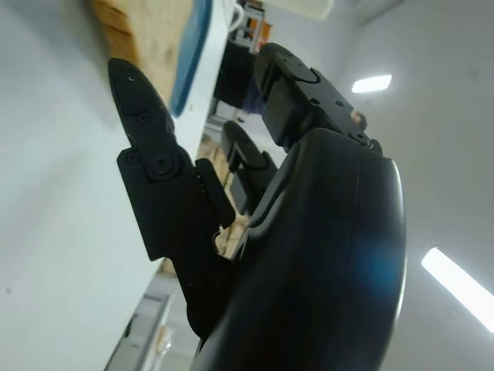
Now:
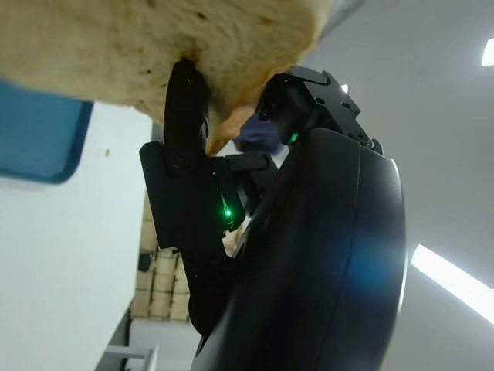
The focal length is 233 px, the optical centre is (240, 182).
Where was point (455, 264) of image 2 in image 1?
[466, 271]
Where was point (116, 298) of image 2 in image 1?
hidden
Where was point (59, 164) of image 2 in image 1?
[175, 103]
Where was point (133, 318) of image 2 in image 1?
hidden
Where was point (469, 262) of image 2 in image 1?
[480, 271]
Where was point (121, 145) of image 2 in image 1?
[197, 100]
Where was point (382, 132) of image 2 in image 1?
[418, 130]
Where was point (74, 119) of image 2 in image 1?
[188, 68]
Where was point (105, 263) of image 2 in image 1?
hidden
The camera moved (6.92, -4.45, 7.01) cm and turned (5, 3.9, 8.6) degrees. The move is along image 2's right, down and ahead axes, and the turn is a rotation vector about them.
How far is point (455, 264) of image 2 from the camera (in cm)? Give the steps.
Match in image 1: (466, 271)
Lens distortion: too large to triangulate
Depth: about 170.4 cm
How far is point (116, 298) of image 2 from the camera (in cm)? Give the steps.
Match in image 1: hidden, so can't triangulate
Depth: about 52.1 cm
